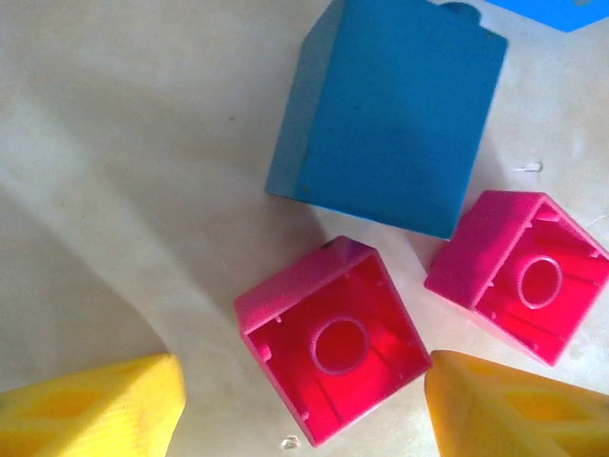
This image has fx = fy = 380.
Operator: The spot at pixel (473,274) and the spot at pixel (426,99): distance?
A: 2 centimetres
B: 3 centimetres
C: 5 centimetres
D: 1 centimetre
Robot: C
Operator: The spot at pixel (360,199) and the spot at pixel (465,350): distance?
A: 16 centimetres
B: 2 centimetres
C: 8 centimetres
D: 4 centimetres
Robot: C
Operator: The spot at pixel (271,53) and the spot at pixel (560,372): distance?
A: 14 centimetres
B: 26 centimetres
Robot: A
